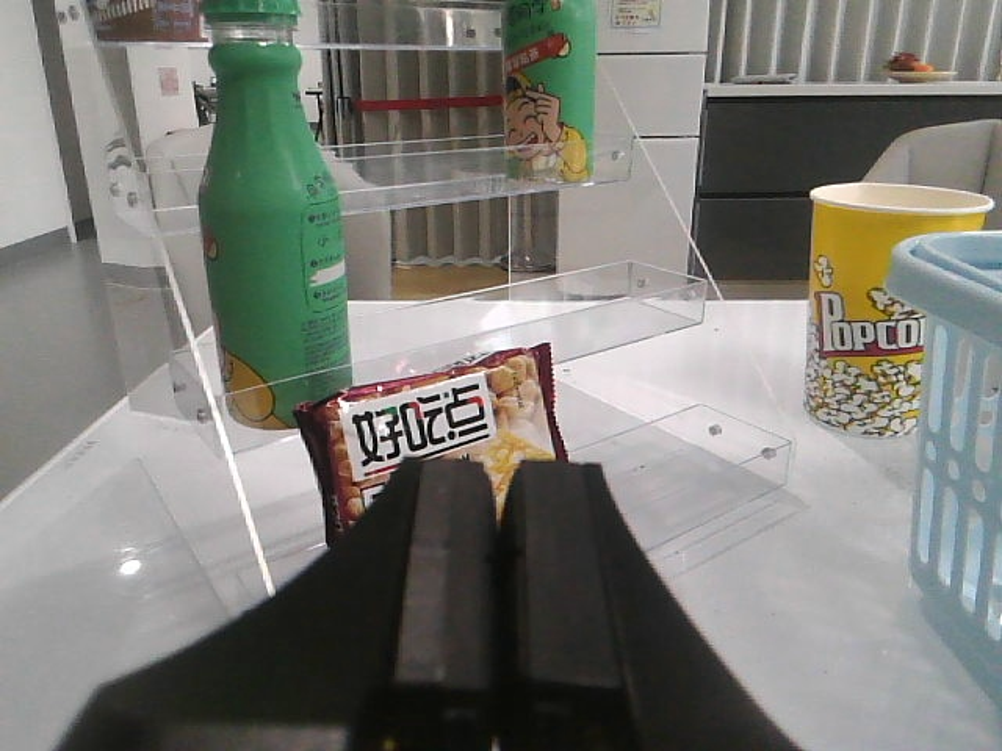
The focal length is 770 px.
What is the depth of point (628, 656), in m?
0.072
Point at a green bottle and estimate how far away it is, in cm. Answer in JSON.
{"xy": [279, 252], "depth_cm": 35.5}
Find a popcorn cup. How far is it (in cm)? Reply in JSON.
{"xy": [869, 329], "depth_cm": 55.6}
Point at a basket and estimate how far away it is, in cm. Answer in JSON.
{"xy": [955, 407], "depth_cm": 35.0}
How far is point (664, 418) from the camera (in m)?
0.618
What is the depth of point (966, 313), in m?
0.304
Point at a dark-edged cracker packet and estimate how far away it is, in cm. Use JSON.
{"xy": [440, 431], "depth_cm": 37.5}
